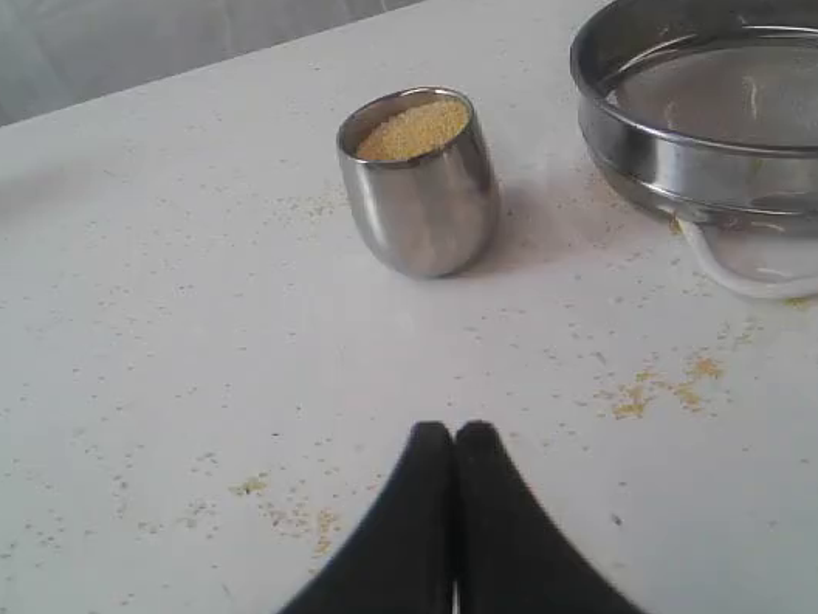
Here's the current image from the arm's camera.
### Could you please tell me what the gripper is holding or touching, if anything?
The gripper does not appear to be holding anything.

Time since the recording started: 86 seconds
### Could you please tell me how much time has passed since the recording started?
86 seconds have passed since the recording started.

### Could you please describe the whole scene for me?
A shiny cup filled with yellowish grains stands on a white surface, with a round metal-rimmed item partly in view at the upper right. Small grains and crumbs are scattered across the surface. Dark gripper fingers reach in from the bottom of the view.

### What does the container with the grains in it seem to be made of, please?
Shiny, silvery metal

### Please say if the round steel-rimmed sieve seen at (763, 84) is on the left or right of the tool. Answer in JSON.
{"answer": "right"}

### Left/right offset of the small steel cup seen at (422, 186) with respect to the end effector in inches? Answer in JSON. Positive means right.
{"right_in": -0.4}

